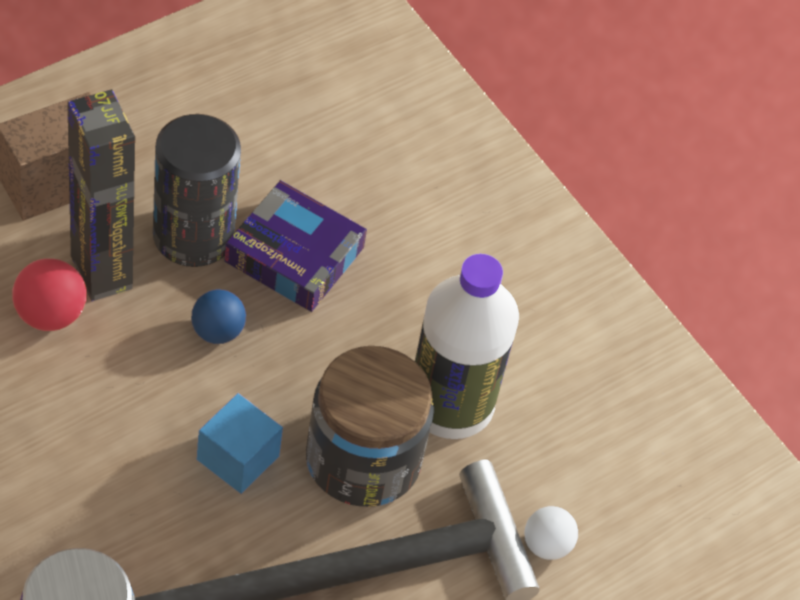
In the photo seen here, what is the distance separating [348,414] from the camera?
1626mm

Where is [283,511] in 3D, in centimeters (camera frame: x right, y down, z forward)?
(-8.8, 16.0, 168.8)

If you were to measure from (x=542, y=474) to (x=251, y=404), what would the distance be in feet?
0.767

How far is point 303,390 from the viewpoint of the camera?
1.751m

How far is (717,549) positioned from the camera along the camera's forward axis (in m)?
1.710

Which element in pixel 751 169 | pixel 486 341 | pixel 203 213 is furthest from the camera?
pixel 751 169

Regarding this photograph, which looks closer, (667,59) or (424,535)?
(424,535)

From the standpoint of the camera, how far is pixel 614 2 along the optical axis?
297.4 centimetres

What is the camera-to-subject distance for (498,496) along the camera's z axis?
1687mm

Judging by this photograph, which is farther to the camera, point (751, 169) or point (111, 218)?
point (751, 169)

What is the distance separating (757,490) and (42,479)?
1.808 feet

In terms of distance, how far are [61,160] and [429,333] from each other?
0.343m

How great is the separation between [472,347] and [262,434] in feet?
0.567

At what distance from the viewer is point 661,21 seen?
2.964 meters

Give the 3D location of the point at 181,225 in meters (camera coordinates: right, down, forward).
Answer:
(-0.172, -0.059, 1.757)

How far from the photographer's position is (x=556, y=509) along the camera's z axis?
5.488 ft

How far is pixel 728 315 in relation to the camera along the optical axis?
2704 mm
